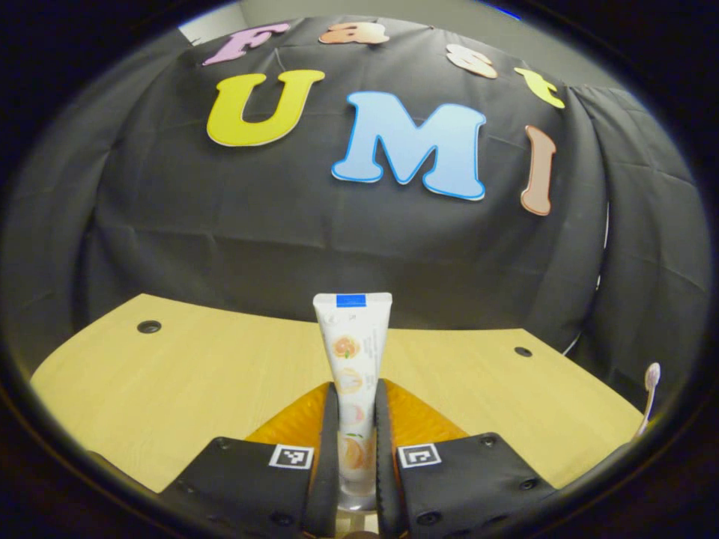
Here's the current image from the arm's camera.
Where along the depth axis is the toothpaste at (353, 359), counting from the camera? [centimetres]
10.4cm.
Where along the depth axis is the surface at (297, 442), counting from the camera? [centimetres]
6.8cm.
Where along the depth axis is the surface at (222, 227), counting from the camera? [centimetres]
53.7cm.
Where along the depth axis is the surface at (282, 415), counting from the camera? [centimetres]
8.7cm.
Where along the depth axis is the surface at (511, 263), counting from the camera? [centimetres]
56.4cm.
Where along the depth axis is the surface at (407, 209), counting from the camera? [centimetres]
55.3cm.
